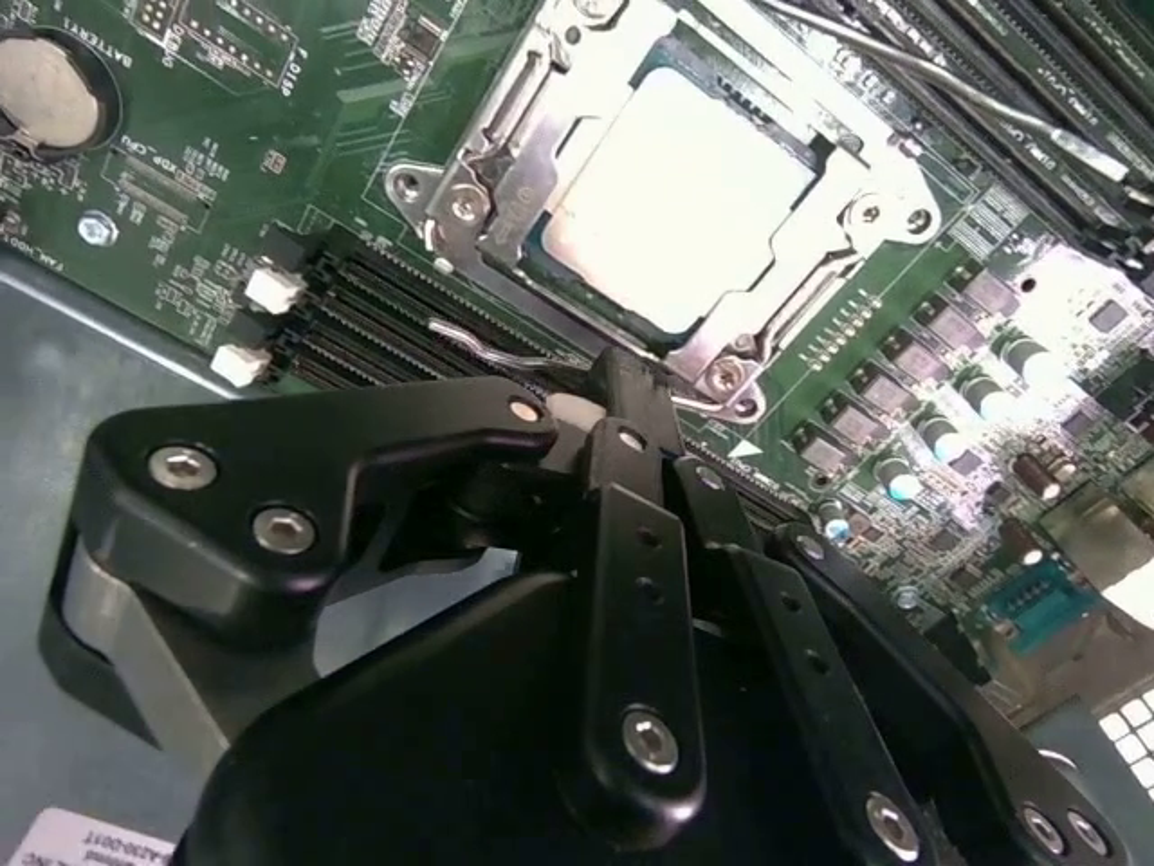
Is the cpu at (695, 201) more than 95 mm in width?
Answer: Nope
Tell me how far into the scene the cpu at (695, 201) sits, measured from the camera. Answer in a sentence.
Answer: The depth of the cpu at (695, 201) is 14.6 cm.
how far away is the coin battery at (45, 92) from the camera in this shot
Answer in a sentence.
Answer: The coin battery at (45, 92) appears at a camera distance of 13.9 cm.
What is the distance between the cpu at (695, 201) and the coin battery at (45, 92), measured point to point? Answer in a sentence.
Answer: The cpu at (695, 201) and the coin battery at (45, 92) are 13.0 cm apart.
